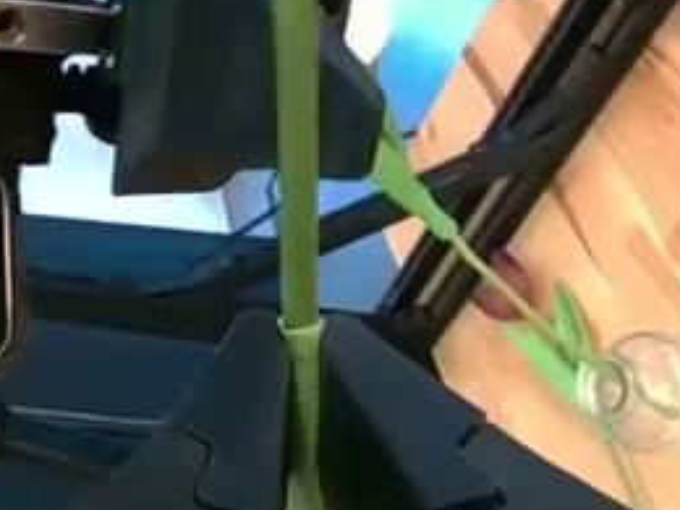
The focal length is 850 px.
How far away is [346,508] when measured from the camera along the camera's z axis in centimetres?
8.7

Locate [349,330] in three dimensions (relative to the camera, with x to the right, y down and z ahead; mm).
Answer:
(1, 9, 99)

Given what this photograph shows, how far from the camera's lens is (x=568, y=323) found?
0.602 meters

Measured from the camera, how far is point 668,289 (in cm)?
53.5

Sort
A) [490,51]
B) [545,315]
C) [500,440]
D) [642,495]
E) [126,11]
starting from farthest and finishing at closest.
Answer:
[490,51] → [545,315] → [642,495] → [126,11] → [500,440]

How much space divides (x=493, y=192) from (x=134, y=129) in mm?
532

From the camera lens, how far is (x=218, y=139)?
0.136m

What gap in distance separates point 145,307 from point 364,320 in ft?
0.641

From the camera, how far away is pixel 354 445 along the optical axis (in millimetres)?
81

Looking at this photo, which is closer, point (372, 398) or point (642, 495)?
point (372, 398)

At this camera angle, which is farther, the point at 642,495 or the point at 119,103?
the point at 642,495

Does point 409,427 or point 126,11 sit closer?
point 409,427

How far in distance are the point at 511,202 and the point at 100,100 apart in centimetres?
52.0

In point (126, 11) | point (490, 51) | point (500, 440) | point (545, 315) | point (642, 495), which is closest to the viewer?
point (500, 440)

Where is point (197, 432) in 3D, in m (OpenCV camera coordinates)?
(-0.012, 0.015, 0.071)

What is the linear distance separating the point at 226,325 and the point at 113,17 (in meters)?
0.530

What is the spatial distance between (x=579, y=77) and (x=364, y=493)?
563 millimetres

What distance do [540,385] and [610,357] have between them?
0.615 feet

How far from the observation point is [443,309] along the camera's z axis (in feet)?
2.400

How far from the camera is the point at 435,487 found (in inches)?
2.58

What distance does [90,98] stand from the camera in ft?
0.530

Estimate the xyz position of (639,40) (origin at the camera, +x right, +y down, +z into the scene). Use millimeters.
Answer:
(193, -141, 571)

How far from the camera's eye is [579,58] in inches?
23.86
